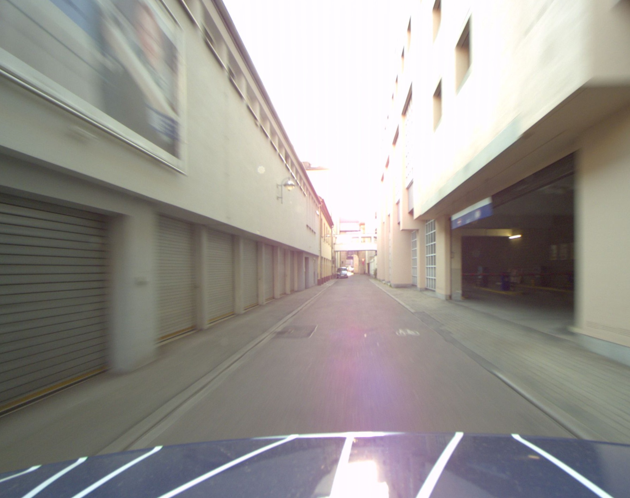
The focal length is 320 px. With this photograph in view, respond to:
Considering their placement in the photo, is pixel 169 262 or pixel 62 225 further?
pixel 169 262

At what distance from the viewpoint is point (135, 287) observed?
205 inches

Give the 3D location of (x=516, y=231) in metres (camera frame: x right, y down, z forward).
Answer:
(14.39, -1.25, 21.47)

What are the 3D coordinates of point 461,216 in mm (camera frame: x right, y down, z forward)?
(4575, -1011, 9565)

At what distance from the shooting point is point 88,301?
4820 millimetres

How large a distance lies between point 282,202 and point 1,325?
11.1 metres

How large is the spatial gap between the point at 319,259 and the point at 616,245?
25956 mm

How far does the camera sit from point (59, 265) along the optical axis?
14.5 feet

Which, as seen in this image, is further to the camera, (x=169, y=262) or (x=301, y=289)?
(x=301, y=289)

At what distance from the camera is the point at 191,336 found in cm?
800

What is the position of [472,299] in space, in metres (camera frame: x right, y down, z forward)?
(7.09, 2.26, 13.53)

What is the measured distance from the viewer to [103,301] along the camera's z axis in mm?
4957

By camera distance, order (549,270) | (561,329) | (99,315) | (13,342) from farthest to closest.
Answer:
(549,270) > (561,329) > (99,315) > (13,342)

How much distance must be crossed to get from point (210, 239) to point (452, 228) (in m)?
7.54

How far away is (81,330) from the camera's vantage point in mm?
4689

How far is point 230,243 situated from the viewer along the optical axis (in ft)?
35.5

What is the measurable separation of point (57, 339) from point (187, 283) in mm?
3805

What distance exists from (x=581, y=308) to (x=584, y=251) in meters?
0.94

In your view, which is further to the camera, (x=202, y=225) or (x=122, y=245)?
(x=202, y=225)

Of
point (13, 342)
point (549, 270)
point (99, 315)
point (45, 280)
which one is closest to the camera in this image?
point (13, 342)

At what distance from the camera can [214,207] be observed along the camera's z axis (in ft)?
25.1

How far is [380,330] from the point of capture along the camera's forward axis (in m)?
8.22

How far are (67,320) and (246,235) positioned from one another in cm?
555
